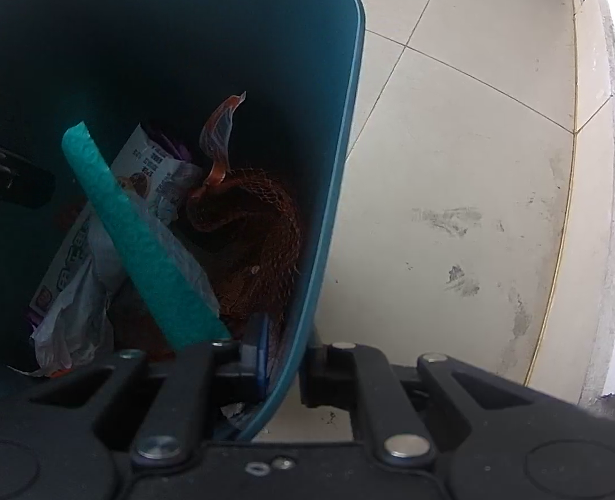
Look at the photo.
Relative to the camera, the spot at pixel <475, 218> sits at a depth of 19 in.
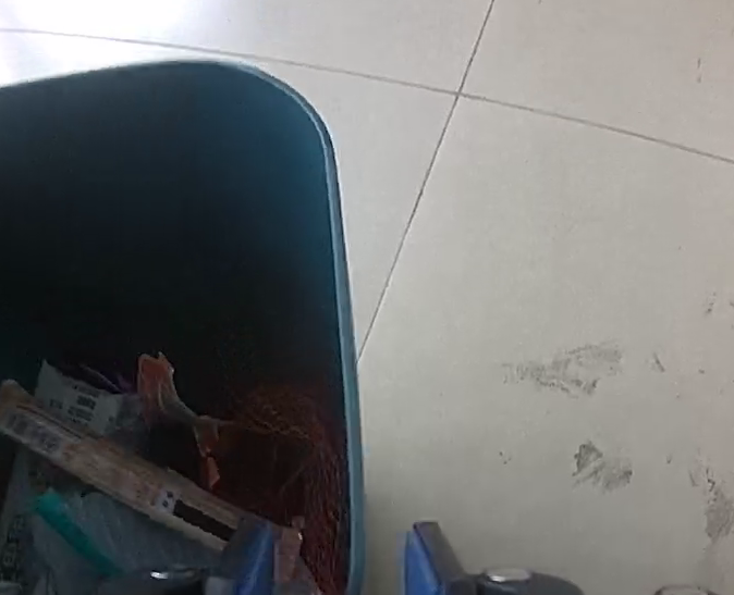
Relative to the camera, the spot at pixel <56, 47> sits at a depth of 30 in.
